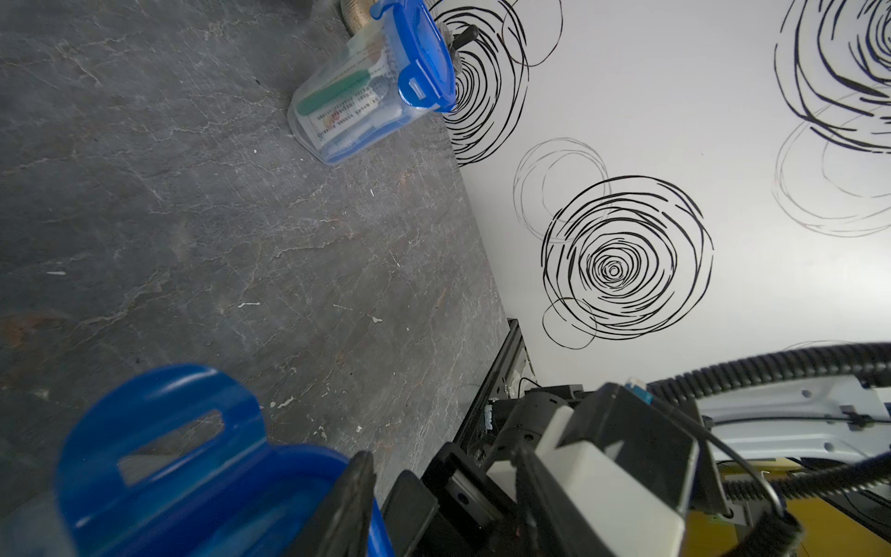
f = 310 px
1. How far into the scene is the closed container located at (353, 106), counting from the camera, in centimetres? Just the number.
27.1
2. In the gripper frame, how far must I translate up or down so I'm aligned with the closed container located at (353, 106), in centimetres?
up 9.3
3. How far to the side of the end effector does the closed container located at (353, 106) lie, in centimetres?
left 7.7
